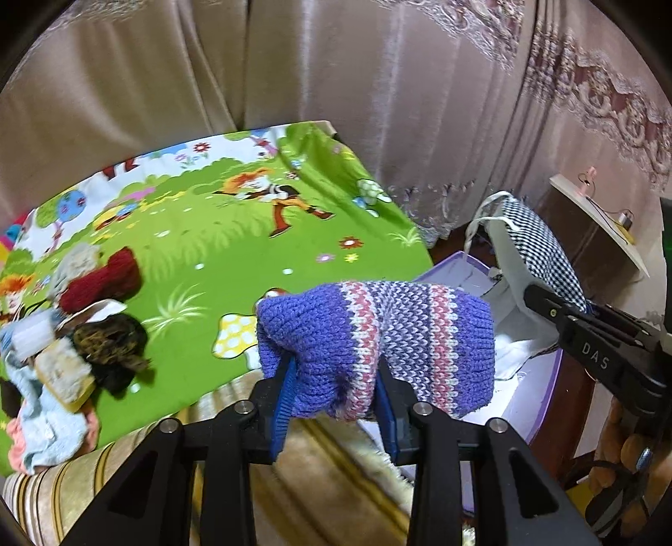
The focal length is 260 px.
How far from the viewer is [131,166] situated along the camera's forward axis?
0.454 meters

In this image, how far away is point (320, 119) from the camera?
1.978 ft

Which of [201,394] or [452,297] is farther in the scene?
[201,394]

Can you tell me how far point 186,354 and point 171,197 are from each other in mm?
378

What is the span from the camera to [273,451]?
63 millimetres

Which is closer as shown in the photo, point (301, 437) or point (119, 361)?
point (301, 437)

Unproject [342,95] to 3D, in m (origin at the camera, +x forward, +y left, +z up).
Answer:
(0.552, -0.031, 0.522)

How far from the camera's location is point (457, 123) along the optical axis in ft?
2.357

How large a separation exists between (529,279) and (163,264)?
16.12 inches

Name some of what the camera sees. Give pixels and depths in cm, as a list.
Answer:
- knitted purple hat [374,336]: 10.5 cm

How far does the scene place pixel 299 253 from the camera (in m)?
0.347

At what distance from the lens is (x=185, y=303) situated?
0.888ft

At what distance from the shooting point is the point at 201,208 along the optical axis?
0.408 m

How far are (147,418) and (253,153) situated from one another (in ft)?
2.006

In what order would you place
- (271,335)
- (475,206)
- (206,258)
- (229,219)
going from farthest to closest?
(475,206), (229,219), (206,258), (271,335)

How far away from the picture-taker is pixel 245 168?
53.3 cm

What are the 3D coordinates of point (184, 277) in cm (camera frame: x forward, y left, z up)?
(29.6, 18.9, 1.6)

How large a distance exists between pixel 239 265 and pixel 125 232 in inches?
10.50
